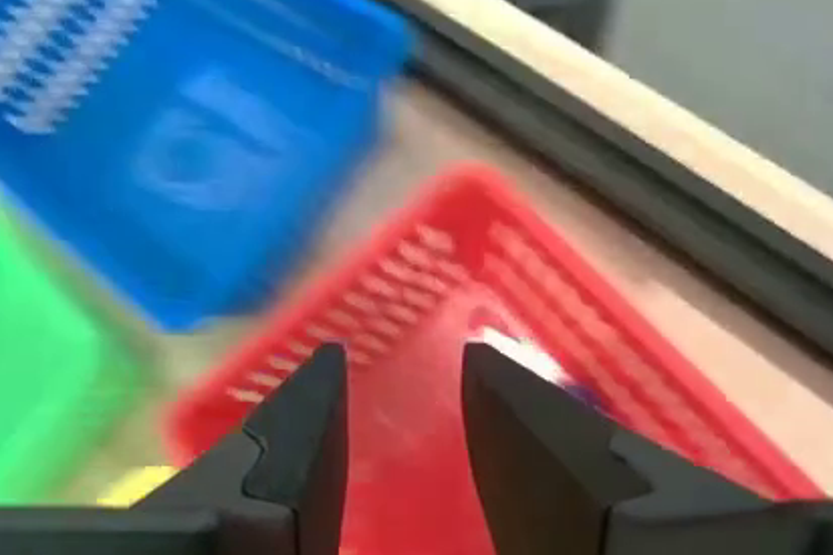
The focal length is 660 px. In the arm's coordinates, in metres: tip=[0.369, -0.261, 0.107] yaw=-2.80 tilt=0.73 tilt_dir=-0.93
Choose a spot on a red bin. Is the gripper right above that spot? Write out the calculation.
Red bin: at (507, 323)
Going straight down, the gripper lands at: (459, 418)
Gap right in the picture ≈ 0.017 m
Gap up in the picture ≈ 0.029 m
Picture right, in the arm's axes = (cos(yaw), sin(yaw)) = (cos(-2.80), sin(-2.80)) = (-0.942, -0.335)
Picture up, in the arm's axes = (-sin(yaw), cos(yaw)) = (0.335, -0.942)
Move = gap right × picture right + gap up × picture up = 0.017 × (-0.942, -0.335) + 0.029 × (0.335, -0.942) = (-0.006, -0.033) m
Goal = tip + move = (0.369, -0.261) + (-0.006, -0.033) = (0.363, -0.294) m
Distance to move = √((-0.006)² + (-0.033)²) = 0.034 m
Lined up (within 0.02 m)? 0.034 ≥ 0.02, so no
